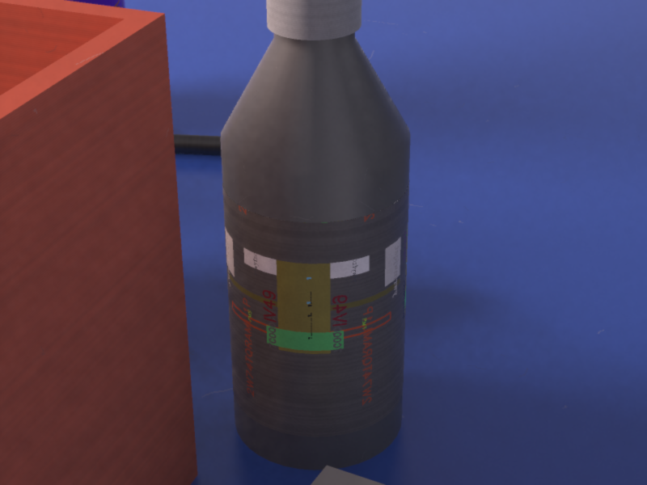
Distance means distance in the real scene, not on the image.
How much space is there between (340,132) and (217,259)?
20.0cm

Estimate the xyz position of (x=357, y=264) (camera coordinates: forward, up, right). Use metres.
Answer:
(0.405, -0.007, 0.011)

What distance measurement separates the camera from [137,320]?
37.7 cm

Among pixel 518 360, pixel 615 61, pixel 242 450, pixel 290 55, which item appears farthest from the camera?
pixel 615 61

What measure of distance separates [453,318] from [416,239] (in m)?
0.070

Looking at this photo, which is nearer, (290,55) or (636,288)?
(290,55)

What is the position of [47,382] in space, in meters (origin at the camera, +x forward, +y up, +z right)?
(0.334, -0.038, -0.074)

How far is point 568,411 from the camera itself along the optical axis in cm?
47.2

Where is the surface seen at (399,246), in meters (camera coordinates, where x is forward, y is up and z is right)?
(0.418, -0.001, 0.025)

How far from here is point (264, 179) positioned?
0.392 meters

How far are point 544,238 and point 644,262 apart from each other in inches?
1.89

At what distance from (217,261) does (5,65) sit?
21.0 centimetres

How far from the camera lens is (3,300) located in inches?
12.10

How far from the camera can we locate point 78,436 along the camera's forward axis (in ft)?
1.164

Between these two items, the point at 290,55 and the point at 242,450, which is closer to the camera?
the point at 290,55

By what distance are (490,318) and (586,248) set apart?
8.0cm

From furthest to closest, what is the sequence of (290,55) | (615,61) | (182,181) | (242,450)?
(615,61) → (182,181) → (242,450) → (290,55)

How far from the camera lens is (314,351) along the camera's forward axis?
16.46 inches

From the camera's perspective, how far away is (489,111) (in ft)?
2.374

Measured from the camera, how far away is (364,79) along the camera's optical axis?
394 millimetres

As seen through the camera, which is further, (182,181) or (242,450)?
(182,181)

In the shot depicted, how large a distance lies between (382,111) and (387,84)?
369 millimetres

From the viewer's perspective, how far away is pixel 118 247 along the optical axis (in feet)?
1.172
